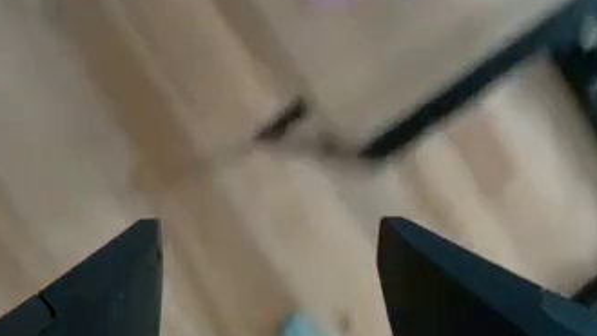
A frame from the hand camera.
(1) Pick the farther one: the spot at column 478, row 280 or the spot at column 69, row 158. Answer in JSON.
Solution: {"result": "spot at column 69, row 158"}
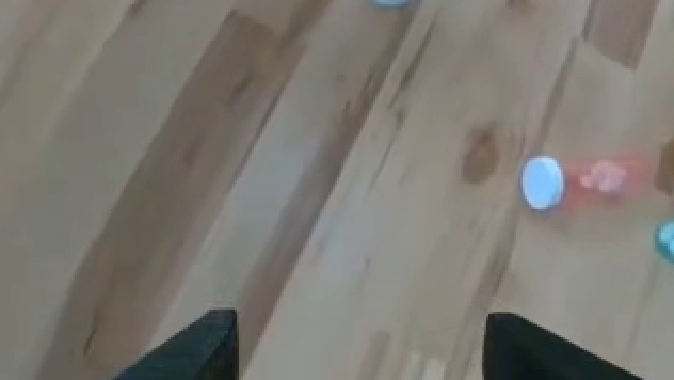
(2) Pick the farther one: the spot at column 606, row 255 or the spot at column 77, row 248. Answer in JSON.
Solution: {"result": "spot at column 606, row 255"}
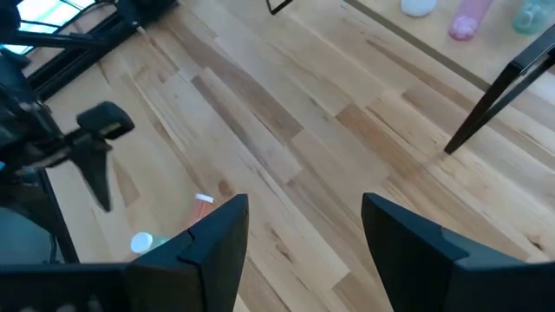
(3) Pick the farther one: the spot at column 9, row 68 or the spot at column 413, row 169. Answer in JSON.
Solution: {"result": "spot at column 413, row 169"}
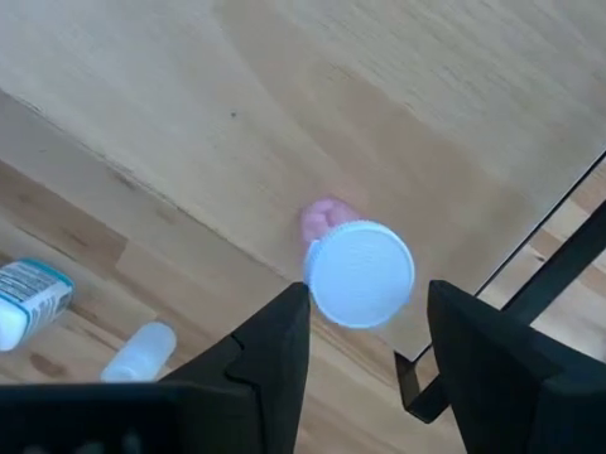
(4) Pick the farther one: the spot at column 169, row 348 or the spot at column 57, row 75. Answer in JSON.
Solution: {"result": "spot at column 169, row 348"}
